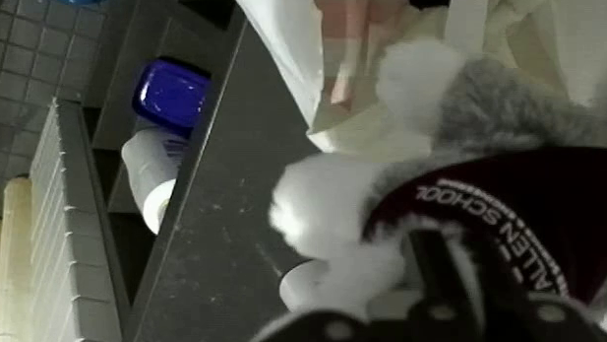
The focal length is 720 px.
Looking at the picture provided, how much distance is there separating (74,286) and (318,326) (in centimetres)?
63.5

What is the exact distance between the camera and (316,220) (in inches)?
7.81

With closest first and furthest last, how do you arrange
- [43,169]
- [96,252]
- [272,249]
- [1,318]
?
[272,249] < [96,252] < [1,318] < [43,169]

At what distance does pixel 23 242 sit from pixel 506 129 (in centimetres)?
106.8

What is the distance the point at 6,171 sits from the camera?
1.440 m

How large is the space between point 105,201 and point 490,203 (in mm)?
778

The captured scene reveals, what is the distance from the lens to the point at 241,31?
0.527 m

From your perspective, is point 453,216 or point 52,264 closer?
point 453,216

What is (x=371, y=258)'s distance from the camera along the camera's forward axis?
0.550 ft

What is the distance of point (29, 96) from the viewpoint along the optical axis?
1417 mm

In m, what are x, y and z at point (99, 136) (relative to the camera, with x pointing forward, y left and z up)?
(1.092, 0.303, 0.051)

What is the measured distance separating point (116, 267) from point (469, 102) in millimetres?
603

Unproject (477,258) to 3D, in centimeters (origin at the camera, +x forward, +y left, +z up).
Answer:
(15.3, -3.7, -1.9)

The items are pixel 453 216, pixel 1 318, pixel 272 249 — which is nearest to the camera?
pixel 453 216

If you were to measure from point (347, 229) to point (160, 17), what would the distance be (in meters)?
0.911

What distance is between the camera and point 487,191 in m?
0.171

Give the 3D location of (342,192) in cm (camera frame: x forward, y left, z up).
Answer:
(19.5, -1.1, -0.6)

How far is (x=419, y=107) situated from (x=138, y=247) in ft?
2.041

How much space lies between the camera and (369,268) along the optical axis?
0.165 m

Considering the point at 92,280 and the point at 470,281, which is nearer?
the point at 470,281

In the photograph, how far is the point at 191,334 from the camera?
593 mm

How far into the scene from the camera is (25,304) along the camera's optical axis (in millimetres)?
943

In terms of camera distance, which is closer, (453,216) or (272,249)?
(453,216)
